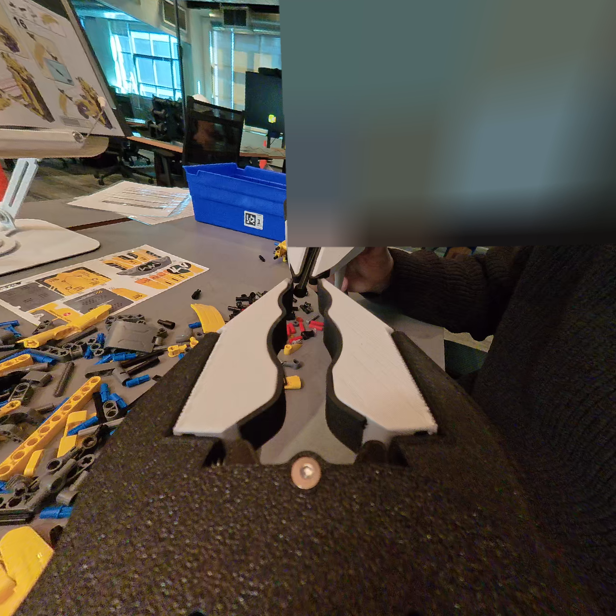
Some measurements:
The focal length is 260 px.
[request] Depth of the printed sheet at pixel x=100, y=280 from the viewer? (Unit: inches) A rough figure will do. Write numbers in words.
[reply] thirteen inches
[request] Depth of the blue bin at pixel x=233, y=200 from the viewer? (Unit: inches) A rough figure will do. Write numbers in words.
[reply] twenty inches
[request] Depth of pixel x=588, y=337 from the viewer? (Unit: inches) A rough figure will do. Write numbers in words.
[reply] seven inches
[request] Depth of pixel x=84, y=225 from the viewer? (Unit: inches) A rough figure will do. Write numbers in words.
[reply] eighteen inches
[request] Depth of the grey table at pixel x=233, y=266 from the viewer? (Unit: inches) A rough figure will do. Write numbers in words.
[reply] sixteen inches
[request] Depth of pixel x=183, y=416 from the viewer? (Unit: inches) A rough figure will do. Write numbers in words.
[reply] three inches
[request] the camera and pixel x=45, y=35 less than 30 inches apart? Answer yes or no.
[reply] yes
